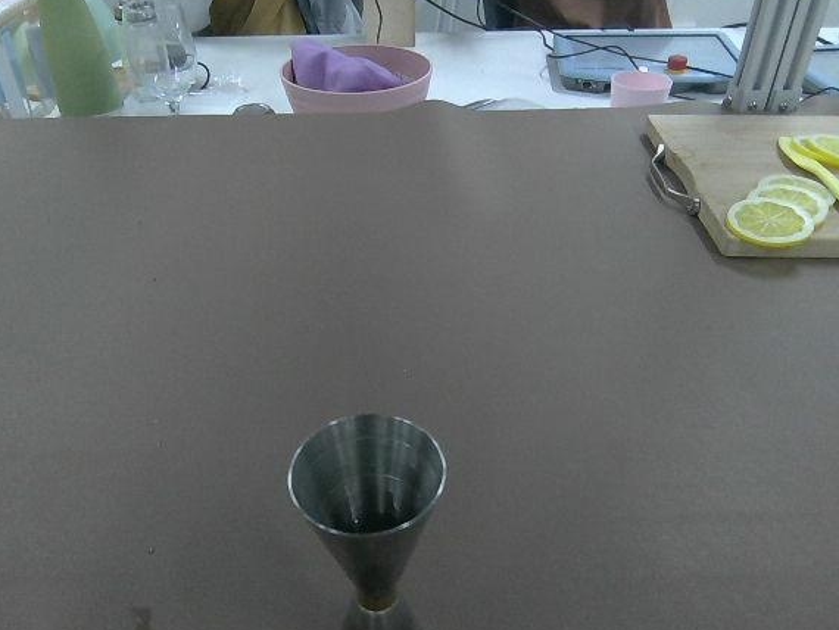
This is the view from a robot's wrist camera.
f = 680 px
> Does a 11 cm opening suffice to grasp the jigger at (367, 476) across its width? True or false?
true
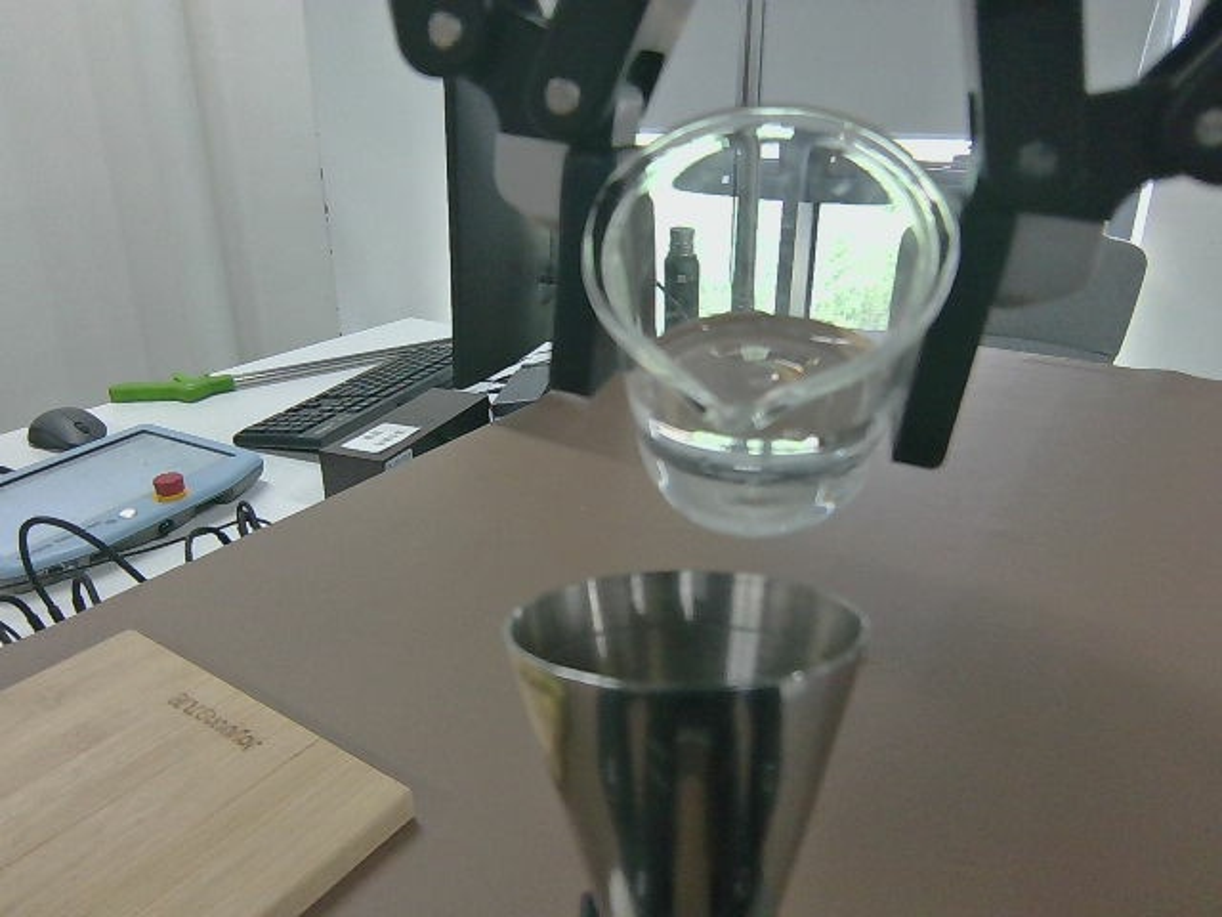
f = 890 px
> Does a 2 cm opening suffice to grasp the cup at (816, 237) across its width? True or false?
false
